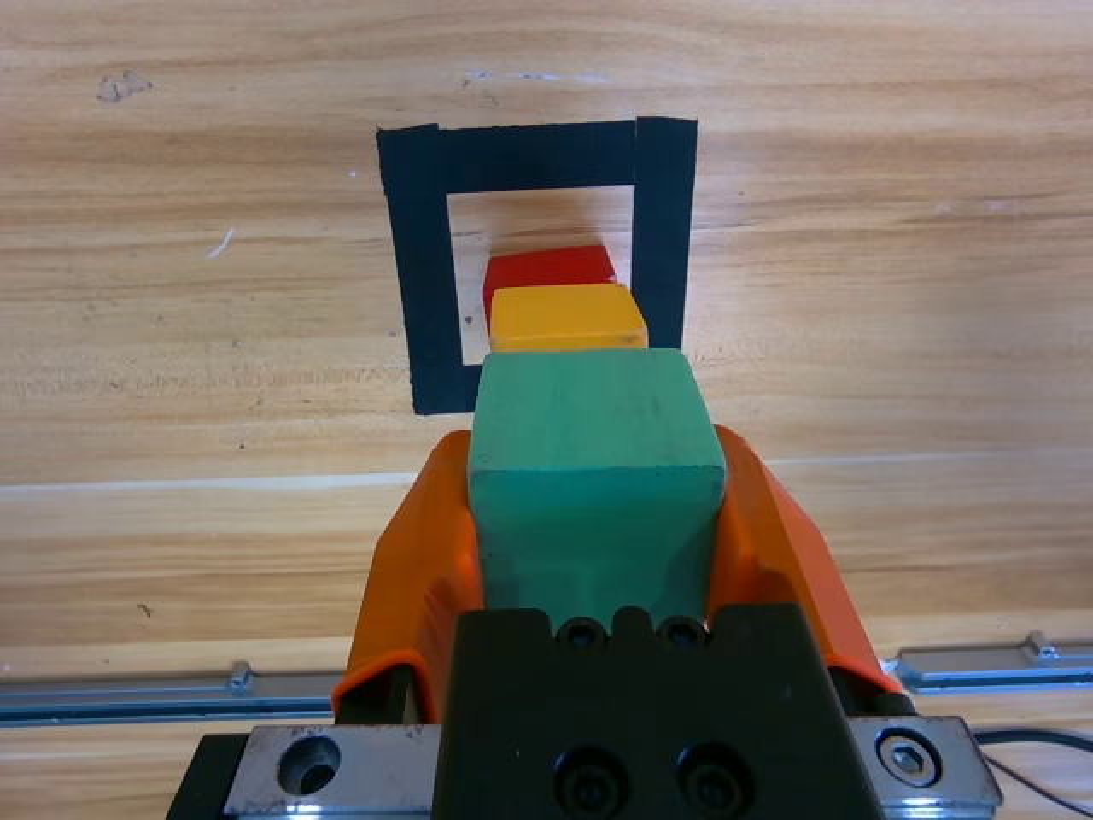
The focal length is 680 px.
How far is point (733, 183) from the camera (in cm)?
22.2
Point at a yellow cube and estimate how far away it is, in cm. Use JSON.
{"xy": [537, 316], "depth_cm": 17.0}
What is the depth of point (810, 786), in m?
0.061
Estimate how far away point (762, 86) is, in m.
0.208
